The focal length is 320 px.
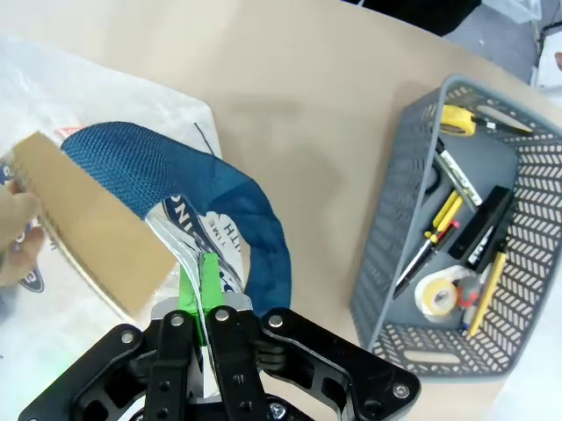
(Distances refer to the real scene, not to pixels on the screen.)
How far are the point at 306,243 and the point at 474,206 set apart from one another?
0.19 metres

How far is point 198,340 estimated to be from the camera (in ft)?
0.33

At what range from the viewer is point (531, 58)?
3.082ft

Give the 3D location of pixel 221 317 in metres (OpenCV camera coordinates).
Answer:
(-0.021, 0.033, 0.101)

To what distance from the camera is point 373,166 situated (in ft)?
0.98

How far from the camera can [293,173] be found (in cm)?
29.4

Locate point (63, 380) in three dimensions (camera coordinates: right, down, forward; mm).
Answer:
(-66, 49, 70)

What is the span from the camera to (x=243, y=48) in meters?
0.27

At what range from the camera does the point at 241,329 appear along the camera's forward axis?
97mm

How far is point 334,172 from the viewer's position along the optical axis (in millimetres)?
298

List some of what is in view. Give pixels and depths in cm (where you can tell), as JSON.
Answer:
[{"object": "tape roll", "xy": [437, 296], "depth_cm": 32.8}, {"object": "yellow tape measure", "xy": [459, 119], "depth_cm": 25.4}, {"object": "blue strap", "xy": [202, 179]}]

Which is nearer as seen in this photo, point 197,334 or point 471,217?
point 197,334

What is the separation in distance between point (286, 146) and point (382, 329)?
8.37 inches

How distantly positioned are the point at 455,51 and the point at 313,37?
164 millimetres

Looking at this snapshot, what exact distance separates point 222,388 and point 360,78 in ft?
0.95

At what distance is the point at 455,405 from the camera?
348 millimetres
